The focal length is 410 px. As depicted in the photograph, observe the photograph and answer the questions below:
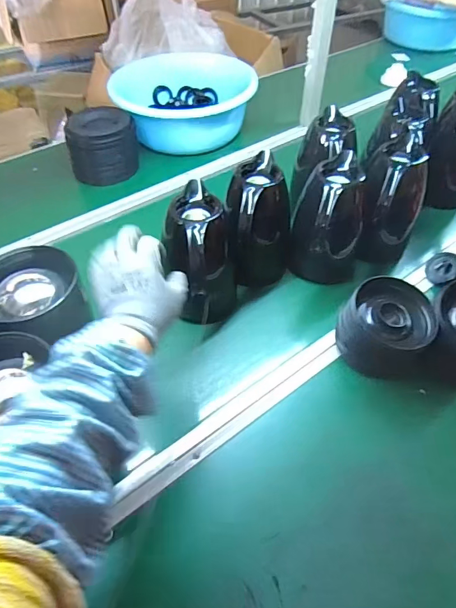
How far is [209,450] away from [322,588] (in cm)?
20.5

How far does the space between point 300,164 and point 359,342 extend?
1.344 feet

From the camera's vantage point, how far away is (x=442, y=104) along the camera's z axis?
0.92m

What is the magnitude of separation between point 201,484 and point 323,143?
0.64 meters

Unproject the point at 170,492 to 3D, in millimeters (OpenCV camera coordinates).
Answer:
(-75, 245, 531)

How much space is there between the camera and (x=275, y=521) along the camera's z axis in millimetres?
504

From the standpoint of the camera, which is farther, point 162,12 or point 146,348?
point 162,12

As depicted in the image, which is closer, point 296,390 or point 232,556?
point 232,556

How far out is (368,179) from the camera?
0.73 m

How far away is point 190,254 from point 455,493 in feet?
1.56

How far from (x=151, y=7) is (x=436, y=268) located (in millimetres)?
1518

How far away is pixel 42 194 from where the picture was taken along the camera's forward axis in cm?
105.9

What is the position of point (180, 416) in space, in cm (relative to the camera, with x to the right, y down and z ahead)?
(-7.1, 17.0, 62.0)

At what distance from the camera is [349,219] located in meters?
0.70

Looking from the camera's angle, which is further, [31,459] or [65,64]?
[65,64]

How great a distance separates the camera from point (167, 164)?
1117mm

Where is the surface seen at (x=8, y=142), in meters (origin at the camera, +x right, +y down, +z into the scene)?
(-0.740, -0.544, 1.385)

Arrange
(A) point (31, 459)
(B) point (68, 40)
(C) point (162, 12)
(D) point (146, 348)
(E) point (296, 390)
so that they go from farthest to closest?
(B) point (68, 40) → (C) point (162, 12) → (E) point (296, 390) → (D) point (146, 348) → (A) point (31, 459)

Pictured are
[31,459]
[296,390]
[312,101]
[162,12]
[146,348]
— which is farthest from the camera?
[162,12]

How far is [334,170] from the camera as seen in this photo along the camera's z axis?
694 millimetres

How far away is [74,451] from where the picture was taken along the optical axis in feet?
1.02

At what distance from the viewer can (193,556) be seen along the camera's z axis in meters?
0.49

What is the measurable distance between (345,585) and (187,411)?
11.62 inches
